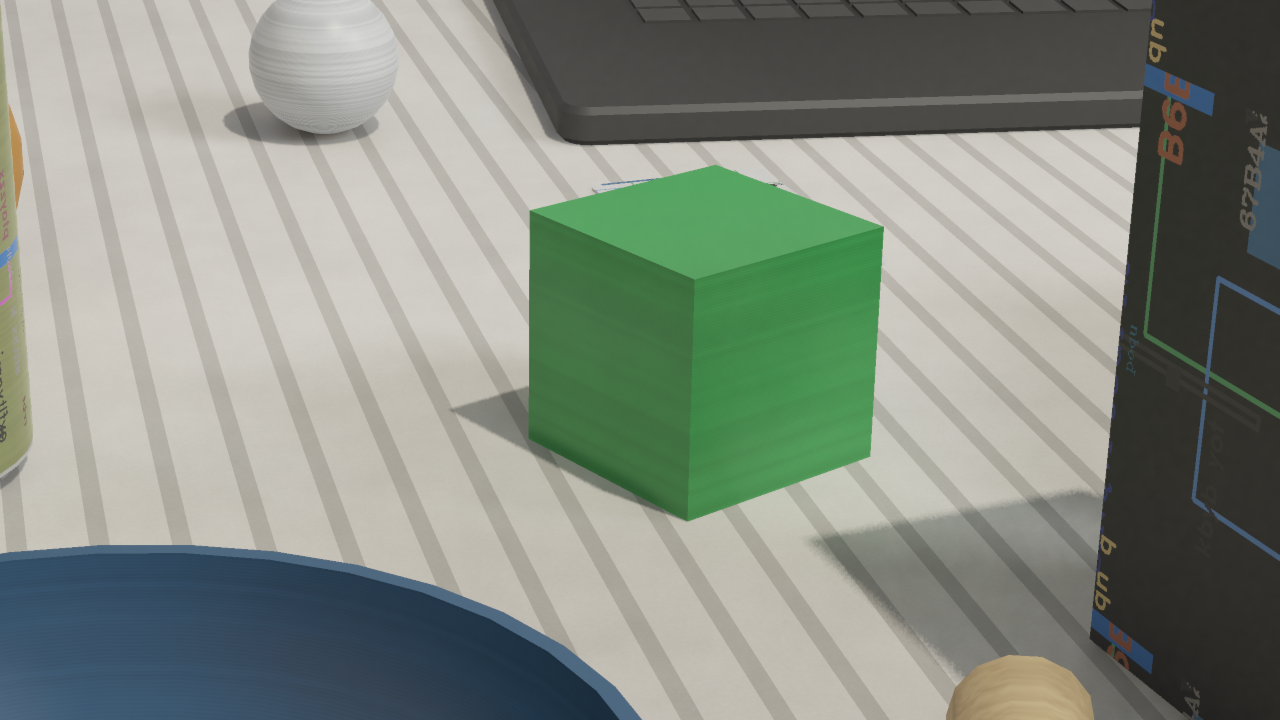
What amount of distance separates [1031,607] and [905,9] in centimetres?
42.4

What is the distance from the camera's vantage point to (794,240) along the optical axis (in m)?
0.530

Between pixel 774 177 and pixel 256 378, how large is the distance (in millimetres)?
206

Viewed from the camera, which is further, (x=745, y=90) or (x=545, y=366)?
(x=745, y=90)

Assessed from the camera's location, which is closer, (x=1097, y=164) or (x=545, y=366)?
(x=545, y=366)

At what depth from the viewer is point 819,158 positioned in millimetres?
761

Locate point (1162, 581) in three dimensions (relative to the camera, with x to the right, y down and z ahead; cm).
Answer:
(9.4, 4.0, 45.6)

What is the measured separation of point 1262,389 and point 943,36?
17.44 inches

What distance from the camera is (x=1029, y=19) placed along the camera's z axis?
34.37 inches

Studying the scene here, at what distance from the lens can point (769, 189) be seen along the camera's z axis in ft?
1.841

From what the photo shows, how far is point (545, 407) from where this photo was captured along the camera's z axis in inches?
21.93

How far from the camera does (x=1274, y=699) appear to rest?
430 millimetres

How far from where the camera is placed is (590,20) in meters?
0.860

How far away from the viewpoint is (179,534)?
0.517 metres

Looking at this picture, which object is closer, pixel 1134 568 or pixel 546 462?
pixel 1134 568

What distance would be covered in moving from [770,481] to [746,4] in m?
0.372

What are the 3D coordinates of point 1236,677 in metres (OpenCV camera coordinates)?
(0.103, 0.055, 0.439)
